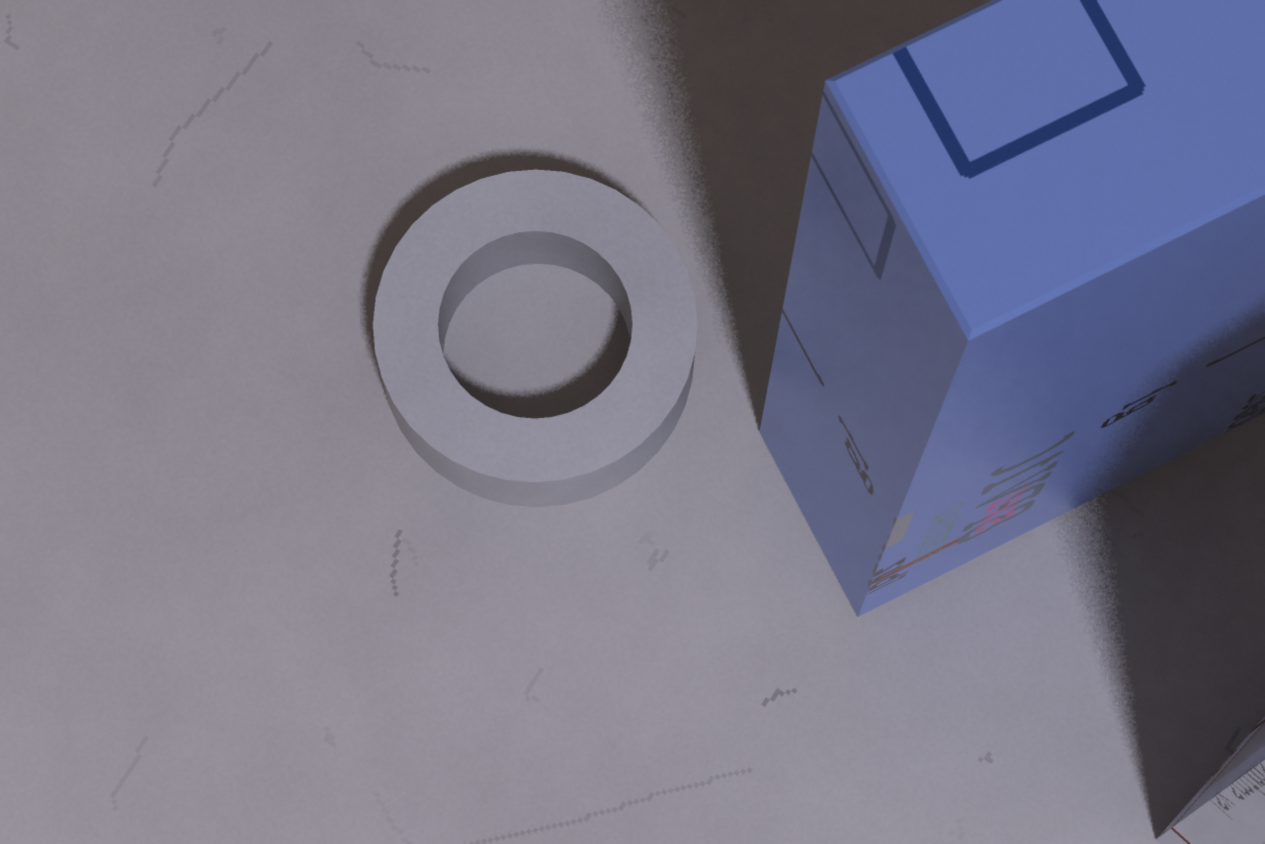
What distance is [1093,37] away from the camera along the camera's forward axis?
0.393 meters

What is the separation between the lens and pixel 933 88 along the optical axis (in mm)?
392

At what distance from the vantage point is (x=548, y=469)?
1.779 ft

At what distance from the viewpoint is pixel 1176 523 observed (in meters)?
0.560

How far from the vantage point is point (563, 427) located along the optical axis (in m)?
0.544

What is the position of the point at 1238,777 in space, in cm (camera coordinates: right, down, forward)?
(8.7, 5.1, 47.8)

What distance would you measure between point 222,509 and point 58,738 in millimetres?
47

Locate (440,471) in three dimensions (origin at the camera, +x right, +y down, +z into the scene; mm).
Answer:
(-32, 8, 559)

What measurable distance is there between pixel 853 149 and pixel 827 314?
65 millimetres

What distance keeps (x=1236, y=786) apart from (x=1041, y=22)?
0.137 metres

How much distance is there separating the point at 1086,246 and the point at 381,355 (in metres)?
0.185

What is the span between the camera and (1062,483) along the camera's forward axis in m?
0.527

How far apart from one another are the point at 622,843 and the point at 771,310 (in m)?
0.094

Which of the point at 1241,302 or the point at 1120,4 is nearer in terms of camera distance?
the point at 1120,4

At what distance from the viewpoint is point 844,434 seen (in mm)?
488

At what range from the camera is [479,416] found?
54.4 cm

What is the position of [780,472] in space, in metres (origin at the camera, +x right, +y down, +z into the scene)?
(0.025, 0.009, 0.562)

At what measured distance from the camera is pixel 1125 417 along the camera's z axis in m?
0.495

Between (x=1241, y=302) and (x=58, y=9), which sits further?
(x=58, y=9)

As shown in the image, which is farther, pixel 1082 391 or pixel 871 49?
pixel 871 49

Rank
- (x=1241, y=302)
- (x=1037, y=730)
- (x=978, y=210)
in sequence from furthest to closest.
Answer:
(x=1037, y=730), (x=1241, y=302), (x=978, y=210)

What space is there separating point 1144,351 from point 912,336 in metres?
0.051

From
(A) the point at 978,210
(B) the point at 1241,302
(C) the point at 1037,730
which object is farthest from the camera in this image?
(C) the point at 1037,730
